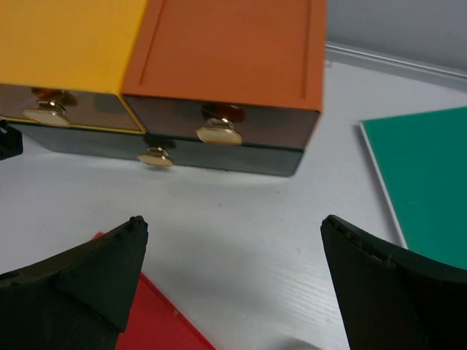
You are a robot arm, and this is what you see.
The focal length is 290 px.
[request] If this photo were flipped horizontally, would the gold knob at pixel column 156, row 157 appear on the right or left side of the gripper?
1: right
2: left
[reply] 1
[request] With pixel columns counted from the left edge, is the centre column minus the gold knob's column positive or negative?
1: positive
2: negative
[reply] 1
